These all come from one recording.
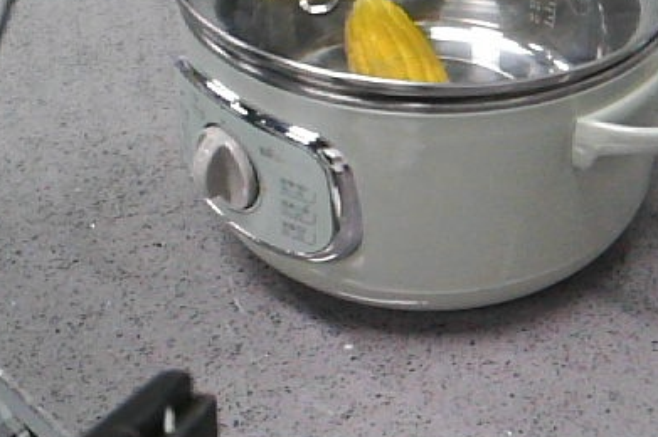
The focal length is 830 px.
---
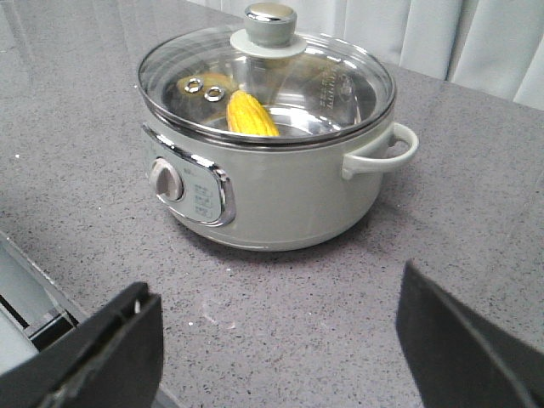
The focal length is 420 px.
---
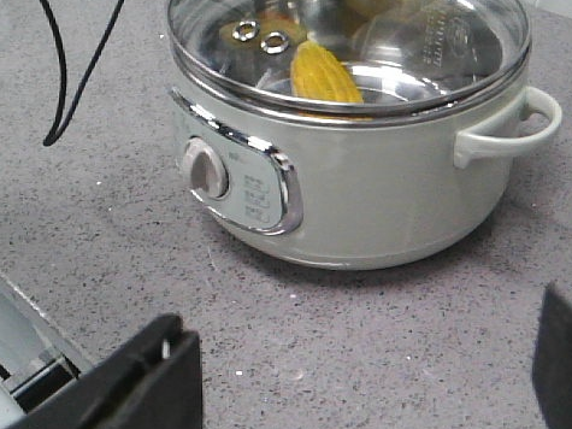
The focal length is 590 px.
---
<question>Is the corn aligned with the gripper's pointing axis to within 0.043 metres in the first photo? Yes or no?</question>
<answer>yes</answer>
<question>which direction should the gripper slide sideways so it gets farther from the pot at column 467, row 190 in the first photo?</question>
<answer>left</answer>
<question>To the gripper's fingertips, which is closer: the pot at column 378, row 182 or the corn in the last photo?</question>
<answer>the pot</answer>
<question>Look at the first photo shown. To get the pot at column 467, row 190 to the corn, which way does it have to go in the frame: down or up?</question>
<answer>up</answer>
